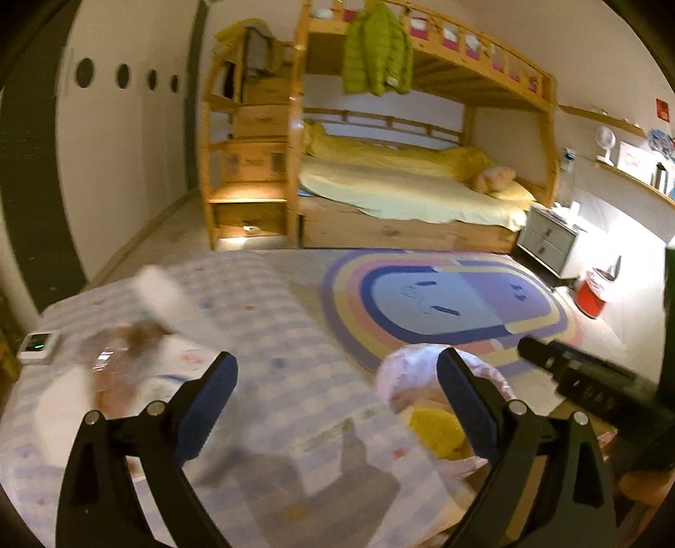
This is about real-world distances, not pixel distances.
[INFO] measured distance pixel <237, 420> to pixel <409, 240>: 137 cm
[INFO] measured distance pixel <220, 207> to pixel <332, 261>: 70 cm
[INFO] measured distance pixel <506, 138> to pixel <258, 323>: 272 cm
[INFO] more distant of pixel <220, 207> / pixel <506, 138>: pixel <506, 138>
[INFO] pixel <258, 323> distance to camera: 30 cm
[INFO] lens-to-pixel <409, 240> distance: 142 cm
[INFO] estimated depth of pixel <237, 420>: 19 cm
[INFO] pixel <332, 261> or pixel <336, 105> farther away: pixel <336, 105>
